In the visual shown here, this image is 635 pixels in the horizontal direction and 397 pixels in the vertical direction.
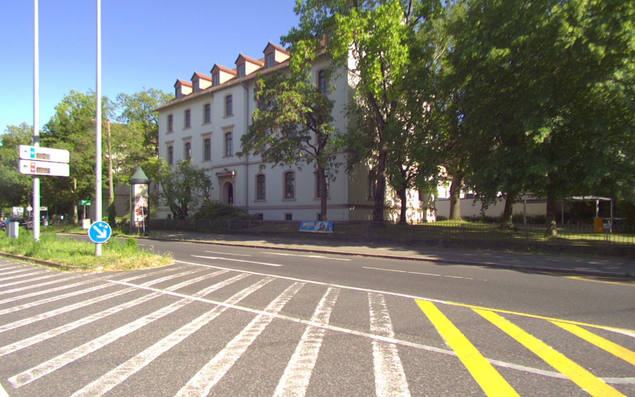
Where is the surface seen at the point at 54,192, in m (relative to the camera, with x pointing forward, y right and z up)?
(45.49, -31.10, 0.72)

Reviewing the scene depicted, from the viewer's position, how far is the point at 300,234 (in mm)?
24897

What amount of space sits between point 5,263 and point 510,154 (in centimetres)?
1922

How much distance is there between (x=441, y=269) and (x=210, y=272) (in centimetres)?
709

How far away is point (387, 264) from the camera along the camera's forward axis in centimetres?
1396

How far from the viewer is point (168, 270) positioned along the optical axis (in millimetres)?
10420

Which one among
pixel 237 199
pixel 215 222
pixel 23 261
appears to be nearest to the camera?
pixel 23 261

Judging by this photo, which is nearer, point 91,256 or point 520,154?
point 91,256

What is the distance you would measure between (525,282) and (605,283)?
178 cm

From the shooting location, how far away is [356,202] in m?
30.8

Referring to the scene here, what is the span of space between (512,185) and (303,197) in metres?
18.1

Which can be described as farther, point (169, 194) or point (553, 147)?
point (169, 194)

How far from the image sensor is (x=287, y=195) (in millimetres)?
34139

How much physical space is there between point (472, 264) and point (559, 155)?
6.83 m

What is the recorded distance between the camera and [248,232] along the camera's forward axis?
28829mm

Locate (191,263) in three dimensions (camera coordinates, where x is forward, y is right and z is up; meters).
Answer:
(12.33, -3.95, -1.97)

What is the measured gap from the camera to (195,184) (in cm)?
3852

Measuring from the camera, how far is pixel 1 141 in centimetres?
5745

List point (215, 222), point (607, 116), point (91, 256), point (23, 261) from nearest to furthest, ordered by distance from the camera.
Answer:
point (91, 256)
point (23, 261)
point (607, 116)
point (215, 222)

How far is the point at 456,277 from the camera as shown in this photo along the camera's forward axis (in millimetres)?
10371

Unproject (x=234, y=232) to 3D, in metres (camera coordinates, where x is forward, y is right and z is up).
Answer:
(29.72, -6.27, -2.45)

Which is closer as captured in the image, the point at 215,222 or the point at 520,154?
the point at 520,154

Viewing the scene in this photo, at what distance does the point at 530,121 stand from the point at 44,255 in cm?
1792
